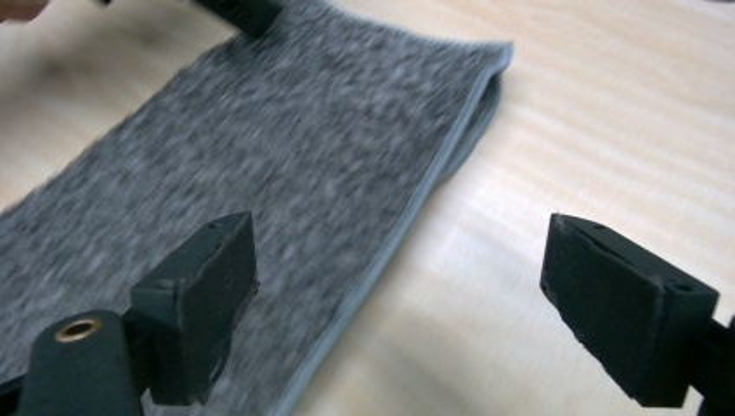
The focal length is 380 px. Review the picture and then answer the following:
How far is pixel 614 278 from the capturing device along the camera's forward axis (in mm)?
72

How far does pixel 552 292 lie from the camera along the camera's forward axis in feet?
0.31

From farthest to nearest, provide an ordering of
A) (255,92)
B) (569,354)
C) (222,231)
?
(255,92) → (569,354) → (222,231)

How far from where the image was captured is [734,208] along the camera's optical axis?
0.15 meters

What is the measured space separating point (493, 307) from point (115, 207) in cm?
17.0

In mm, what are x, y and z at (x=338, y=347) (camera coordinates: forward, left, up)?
(139, 10, -52)

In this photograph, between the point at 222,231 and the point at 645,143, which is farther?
the point at 645,143

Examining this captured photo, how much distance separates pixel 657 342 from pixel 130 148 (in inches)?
8.45

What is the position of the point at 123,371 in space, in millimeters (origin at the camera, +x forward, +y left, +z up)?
(49, 32, -22)

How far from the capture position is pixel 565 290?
88 millimetres

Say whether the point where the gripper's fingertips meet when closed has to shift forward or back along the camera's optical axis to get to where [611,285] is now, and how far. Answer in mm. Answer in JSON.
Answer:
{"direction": "back", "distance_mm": 39}

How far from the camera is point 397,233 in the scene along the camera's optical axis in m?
0.15

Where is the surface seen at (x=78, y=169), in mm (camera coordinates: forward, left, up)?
(184, 142, 19)

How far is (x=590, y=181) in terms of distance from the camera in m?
0.17

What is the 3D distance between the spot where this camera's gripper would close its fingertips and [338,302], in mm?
47

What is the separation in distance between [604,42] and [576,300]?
0.18 metres

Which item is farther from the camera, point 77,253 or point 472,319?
point 77,253

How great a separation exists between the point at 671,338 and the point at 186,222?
6.51 inches

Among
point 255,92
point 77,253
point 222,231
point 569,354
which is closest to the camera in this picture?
point 222,231

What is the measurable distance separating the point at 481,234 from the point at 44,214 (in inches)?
7.79

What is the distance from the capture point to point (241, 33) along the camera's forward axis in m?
0.21

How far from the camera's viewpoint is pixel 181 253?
0.07 metres

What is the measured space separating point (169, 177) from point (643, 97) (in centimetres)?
23.2

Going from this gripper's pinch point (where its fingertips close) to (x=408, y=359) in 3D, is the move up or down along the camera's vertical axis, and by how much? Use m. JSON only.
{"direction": "down", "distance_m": 0.048}

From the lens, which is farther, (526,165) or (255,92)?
(255,92)

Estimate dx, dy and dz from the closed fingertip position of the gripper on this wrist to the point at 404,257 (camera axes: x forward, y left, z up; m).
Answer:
(0.042, -0.007, -0.014)

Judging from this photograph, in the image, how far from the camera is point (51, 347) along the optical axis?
5.4 cm
